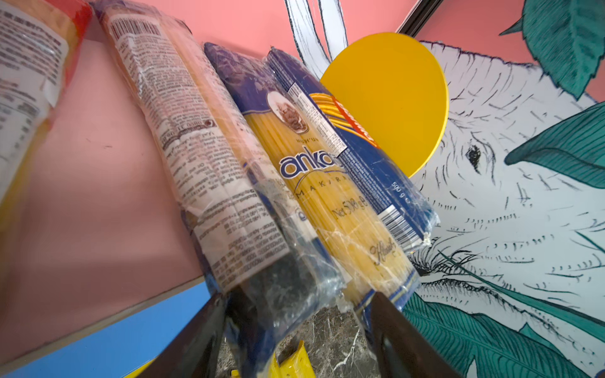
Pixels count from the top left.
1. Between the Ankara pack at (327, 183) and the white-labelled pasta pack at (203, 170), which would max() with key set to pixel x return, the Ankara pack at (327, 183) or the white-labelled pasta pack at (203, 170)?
the Ankara pack
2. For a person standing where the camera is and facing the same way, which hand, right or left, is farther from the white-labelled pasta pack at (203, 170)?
right
